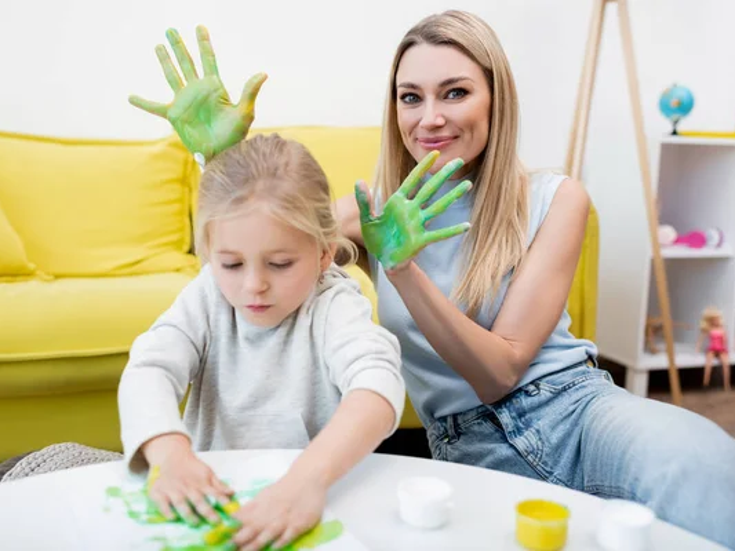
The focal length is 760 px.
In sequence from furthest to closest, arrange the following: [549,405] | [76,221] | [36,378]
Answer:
[76,221] > [36,378] > [549,405]

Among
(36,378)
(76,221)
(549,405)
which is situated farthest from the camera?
(76,221)

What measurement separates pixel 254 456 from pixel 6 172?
63.7 inches

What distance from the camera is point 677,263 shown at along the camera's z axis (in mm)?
2981

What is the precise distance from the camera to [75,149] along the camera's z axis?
220cm

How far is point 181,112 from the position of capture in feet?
3.47

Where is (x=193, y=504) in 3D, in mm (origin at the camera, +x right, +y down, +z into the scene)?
(-157, 208, 690)

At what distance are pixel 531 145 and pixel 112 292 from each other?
5.81ft

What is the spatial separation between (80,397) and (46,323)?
19cm

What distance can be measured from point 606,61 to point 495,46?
1926 millimetres

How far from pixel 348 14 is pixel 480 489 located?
225 centimetres

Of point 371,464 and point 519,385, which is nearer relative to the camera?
point 371,464

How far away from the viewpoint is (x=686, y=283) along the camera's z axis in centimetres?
294

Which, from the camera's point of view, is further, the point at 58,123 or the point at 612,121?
the point at 612,121

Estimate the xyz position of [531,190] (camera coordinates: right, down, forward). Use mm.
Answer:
(276, -143, 1280)

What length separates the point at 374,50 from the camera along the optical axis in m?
2.72

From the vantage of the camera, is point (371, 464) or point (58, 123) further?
point (58, 123)

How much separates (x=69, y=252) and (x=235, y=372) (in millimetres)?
1308

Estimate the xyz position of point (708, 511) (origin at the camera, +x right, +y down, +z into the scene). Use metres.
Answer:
(0.37, 0.26, 0.84)

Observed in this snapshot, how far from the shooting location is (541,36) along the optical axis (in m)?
2.86

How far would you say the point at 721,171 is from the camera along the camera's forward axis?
2.74 meters

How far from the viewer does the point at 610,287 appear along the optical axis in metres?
2.76

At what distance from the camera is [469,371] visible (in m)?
1.10
